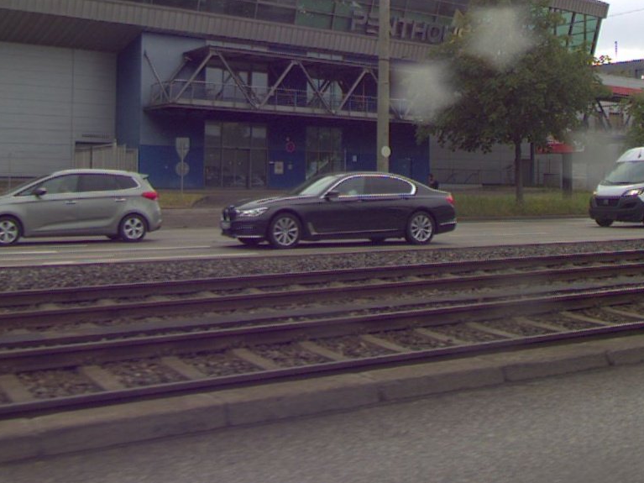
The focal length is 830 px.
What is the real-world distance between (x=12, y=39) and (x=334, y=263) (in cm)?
3905

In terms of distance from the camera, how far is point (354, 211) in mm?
16436

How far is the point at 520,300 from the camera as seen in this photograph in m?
9.21

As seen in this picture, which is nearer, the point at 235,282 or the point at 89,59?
the point at 235,282

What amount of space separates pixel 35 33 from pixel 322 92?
818 inches

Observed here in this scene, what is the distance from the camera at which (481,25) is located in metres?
33.1

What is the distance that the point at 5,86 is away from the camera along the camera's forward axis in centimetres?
4467

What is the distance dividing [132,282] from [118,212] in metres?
8.52

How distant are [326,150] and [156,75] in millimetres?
13993

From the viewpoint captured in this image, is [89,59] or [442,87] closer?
[442,87]

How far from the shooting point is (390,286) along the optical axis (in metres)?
10.2

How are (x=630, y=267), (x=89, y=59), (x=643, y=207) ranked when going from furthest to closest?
1. (x=89, y=59)
2. (x=643, y=207)
3. (x=630, y=267)

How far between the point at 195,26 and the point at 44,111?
32.5 ft

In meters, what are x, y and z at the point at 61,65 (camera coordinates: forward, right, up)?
(46.55, -15.15, 9.80)

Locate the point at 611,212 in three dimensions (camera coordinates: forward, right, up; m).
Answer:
(26.60, 9.04, 0.92)

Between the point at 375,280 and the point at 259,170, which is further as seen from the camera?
the point at 259,170

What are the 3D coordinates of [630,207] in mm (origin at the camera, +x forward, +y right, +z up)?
(25443, 9220, 1033)

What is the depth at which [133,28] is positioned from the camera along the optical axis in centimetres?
4618

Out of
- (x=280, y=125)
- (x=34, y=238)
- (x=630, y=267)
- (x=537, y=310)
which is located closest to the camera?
(x=537, y=310)

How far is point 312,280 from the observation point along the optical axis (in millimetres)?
11169

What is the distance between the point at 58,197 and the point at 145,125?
97.2ft

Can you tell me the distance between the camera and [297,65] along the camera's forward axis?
52.5m

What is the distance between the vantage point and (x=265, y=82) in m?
51.2
